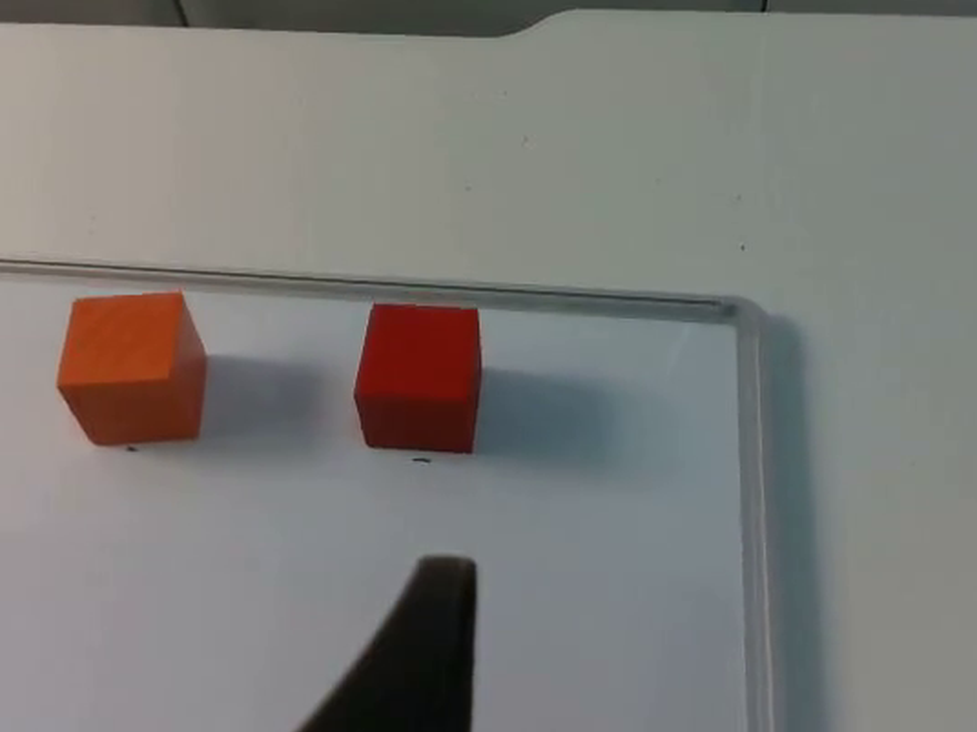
teleop here, will the orange cube at <130, 383> fit between the pads at 4 in open? Answer: yes
open gripper how much for the red cube at <418, 381>? I need it in inches. Round it. Answer: 2 in
